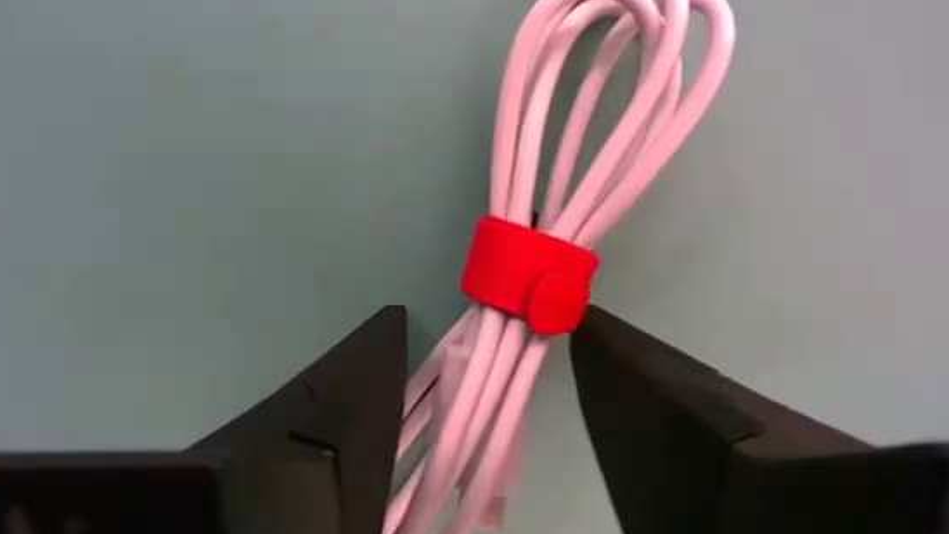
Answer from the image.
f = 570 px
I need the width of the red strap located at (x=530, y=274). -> approximately 1.3 centimetres
